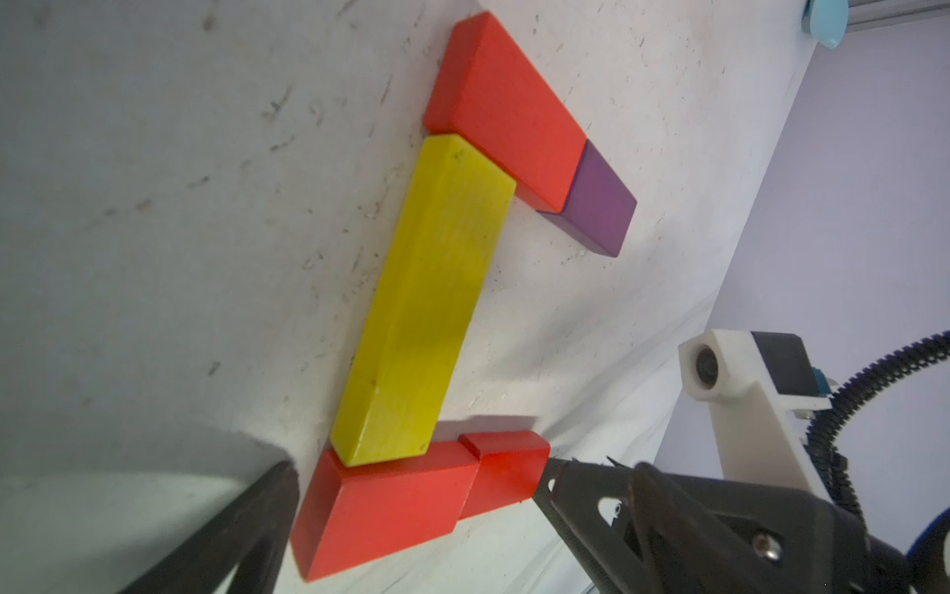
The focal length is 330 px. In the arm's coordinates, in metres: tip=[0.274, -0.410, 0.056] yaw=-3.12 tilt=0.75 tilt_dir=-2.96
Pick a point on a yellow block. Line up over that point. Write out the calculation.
Yellow block: at (421, 303)
Going straight down, the gripper lands at: (424, 439)
Error right in the image ≈ 0.001 m
Error up in the image ≈ 0.045 m
Image right, in the arm's axes = (cos(yaw), sin(yaw)) = (cos(-3.12), sin(-3.12)) = (-1.000, -0.022)
Image up, in the arm's axes = (-sin(yaw), cos(yaw)) = (0.022, -1.000)
Move = error right × image right + error up × image up = 0.001 × (-1.000, -0.022) + 0.045 × (0.022, -1.000) = (0.000, -0.045) m
Target = tip + move = (0.274, -0.410) + (0.000, -0.045) = (0.274, -0.455) m
Length of the move = √(0.000² + (-0.045)²) = 0.045 m
Lined up already (within 0.02 m)? 0.045 ≥ 0.02, so no
